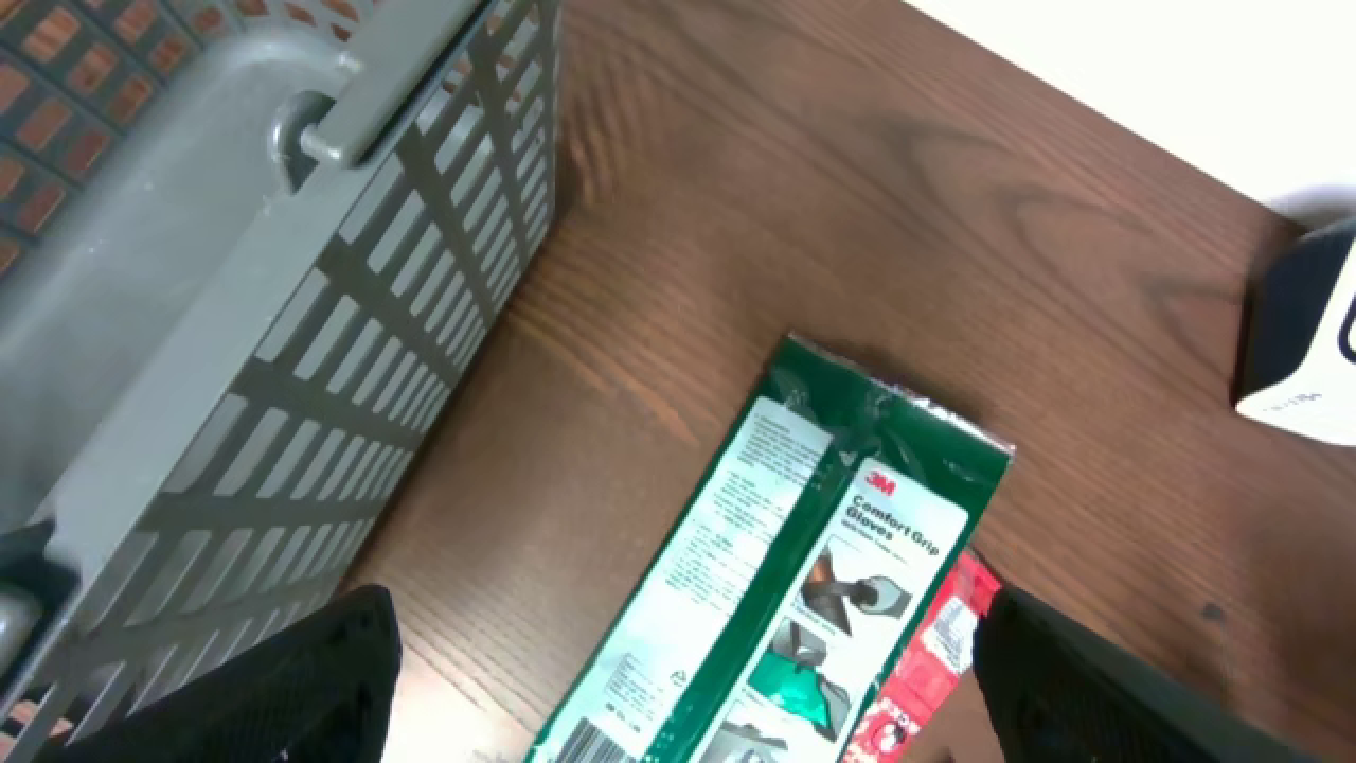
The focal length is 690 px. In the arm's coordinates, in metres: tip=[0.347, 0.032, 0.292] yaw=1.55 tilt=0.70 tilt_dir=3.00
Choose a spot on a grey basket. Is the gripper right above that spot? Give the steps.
Grey basket: at (331, 255)
Where the gripper would land: (624, 569)
Error right in the image ≈ -0.084 m
Error up in the image ≈ 0.082 m
Image right, in the arm's axes = (cos(yaw), sin(yaw)) = (cos(1.55), sin(1.55)) = (0.021, 1.000)
Image up, in the arm's axes = (-sin(yaw), cos(yaw)) = (-1.000, 0.021)
Move = error right · image right + error up · image up = -0.084 · (0.021, 1.000) + 0.082 · (-1.000, 0.021) = (-0.084, -0.082) m
Goal = tip + move = (0.347, 0.032) + (-0.084, -0.082) = (0.263, -0.050) m
Distance to move = √((-0.084)² + (-0.082)²) = 0.117 m
Lined up (within 0.02 m)? 0.117 ≥ 0.02, so no
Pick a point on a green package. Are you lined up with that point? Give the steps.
Green package: at (736, 668)
Where the gripper would land: (624, 569)
Error right in the image ≈ 0.058 m
Error up in the image ≈ -0.048 m
Image right, in the arm's axes = (cos(yaw), sin(yaw)) = (cos(1.55), sin(1.55)) = (0.021, 1.000)
Image up, in the arm's axes = (-sin(yaw), cos(yaw)) = (-1.000, 0.021)
Move = error right · image right + error up · image up = 0.058 · (0.021, 1.000) + (-0.048) · (-1.000, 0.021) = (0.049, 0.057) m
Goal = tip + move = (0.347, 0.032) + (0.049, 0.057) = (0.396, 0.089) m
Distance to move = √(0.049² + 0.057²) = 0.075 m
Lined up (within 0.02 m)? 0.075 ≥ 0.02, so no
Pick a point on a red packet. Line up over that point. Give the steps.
Red packet: at (935, 660)
Where the gripper would land: (624, 569)
Error right in the image ≈ 0.163 m
Error up in the image ≈ -0.044 m
Image right, in the arm's axes = (cos(yaw), sin(yaw)) = (cos(1.55), sin(1.55)) = (0.021, 1.000)
Image up, in the arm's axes = (-sin(yaw), cos(yaw)) = (-1.000, 0.021)
Move = error right · image right + error up · image up = 0.163 · (0.021, 1.000) + (-0.044) · (-1.000, 0.021) = (0.047, 0.162) m
Goal = tip + move = (0.347, 0.032) + (0.047, 0.162) = (0.394, 0.194) m
Distance to move = √(0.047² + 0.162²) = 0.169 m
Lined up before the move (within 0.02 m)? 0.169 ≥ 0.02, so no
